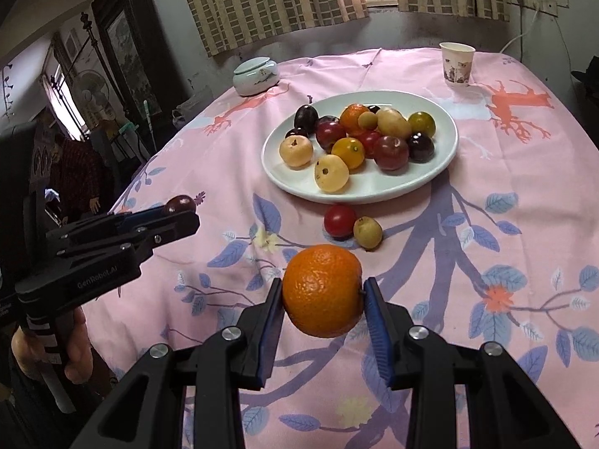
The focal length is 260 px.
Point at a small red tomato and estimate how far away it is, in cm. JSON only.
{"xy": [340, 220], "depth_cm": 23.5}
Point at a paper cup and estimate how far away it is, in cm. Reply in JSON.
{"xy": [457, 55], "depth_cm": 35.5}
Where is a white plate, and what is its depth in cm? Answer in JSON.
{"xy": [370, 184], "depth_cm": 27.8}
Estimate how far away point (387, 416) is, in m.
0.133
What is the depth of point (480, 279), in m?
0.181
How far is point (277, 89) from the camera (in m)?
0.607
